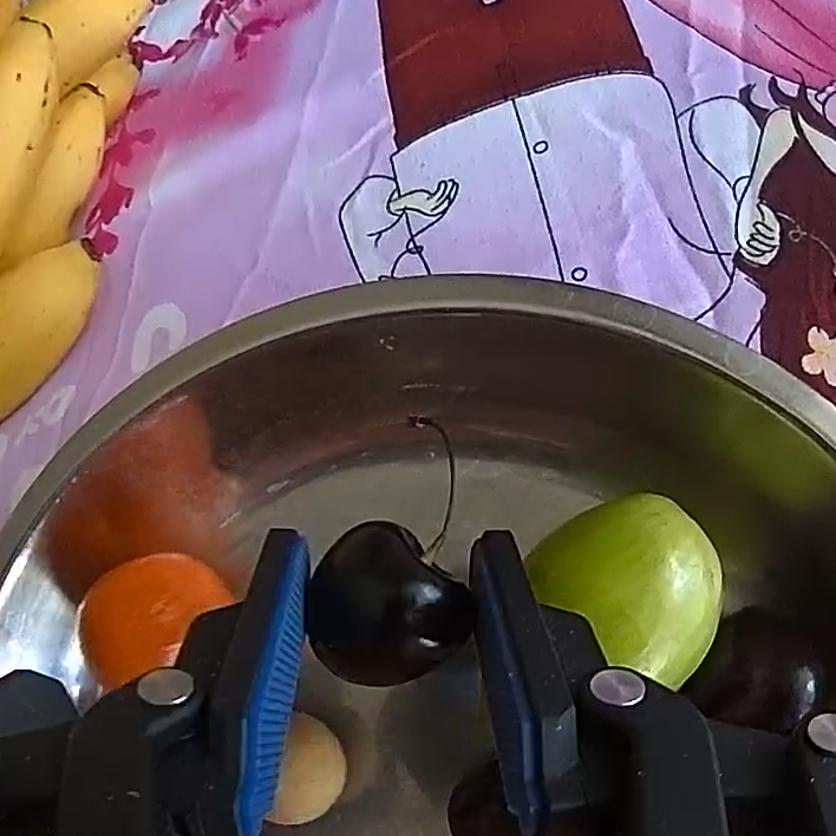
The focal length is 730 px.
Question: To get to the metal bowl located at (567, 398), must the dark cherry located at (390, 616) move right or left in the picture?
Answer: right

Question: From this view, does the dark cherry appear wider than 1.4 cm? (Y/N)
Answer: Y

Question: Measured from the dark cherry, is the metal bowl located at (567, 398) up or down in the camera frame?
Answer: up

